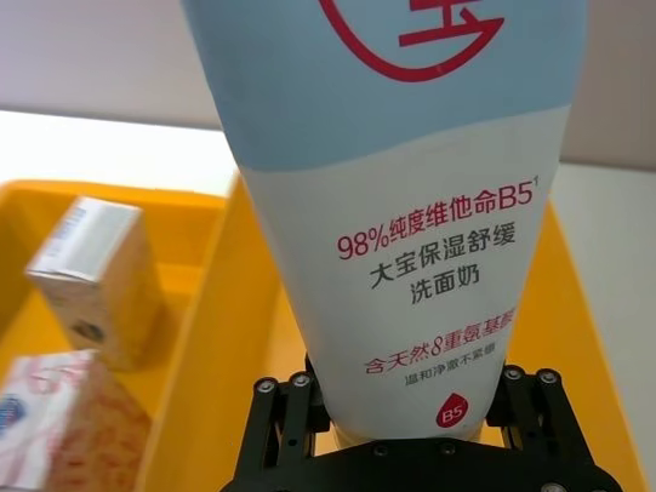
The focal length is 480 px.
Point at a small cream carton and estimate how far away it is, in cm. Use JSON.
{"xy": [92, 269], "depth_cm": 23.9}
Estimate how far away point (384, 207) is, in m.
0.080
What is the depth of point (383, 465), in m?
0.115
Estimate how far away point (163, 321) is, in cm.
34.2
